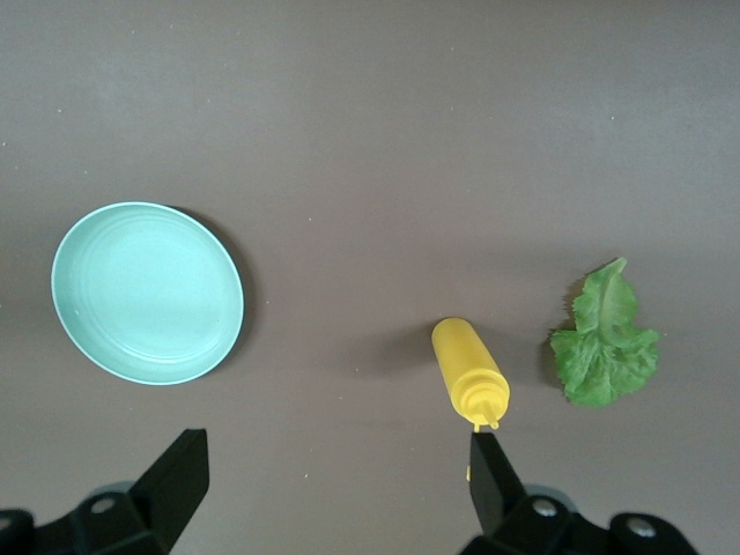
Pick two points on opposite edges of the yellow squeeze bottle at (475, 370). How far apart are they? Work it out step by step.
True span ≈ 4.4 cm
Opposite edges: (447, 385), (493, 362)
Span in the image = √((493 − 447)² + (385 − 362)²) = 51 px
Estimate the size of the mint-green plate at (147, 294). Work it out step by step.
True span ≈ 19.9 cm
Opposite edges: (77, 223), (217, 364)
Span in the image = √((217 − 77)² + (364 − 223)²) = 199 px
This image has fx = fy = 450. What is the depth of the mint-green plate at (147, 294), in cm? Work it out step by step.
Distance from the camera = focal length × true span / span in the image = 450 × 19.9 / 199 = 45.0 cm
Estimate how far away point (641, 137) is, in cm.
44.0
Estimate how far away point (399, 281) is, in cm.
48.0
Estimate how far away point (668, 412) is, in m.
0.519
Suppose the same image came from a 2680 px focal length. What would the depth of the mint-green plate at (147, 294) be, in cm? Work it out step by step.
Distance from the camera = focal length × true span / span in the image = 2680 × 19.9 / 199 = 268.0 cm
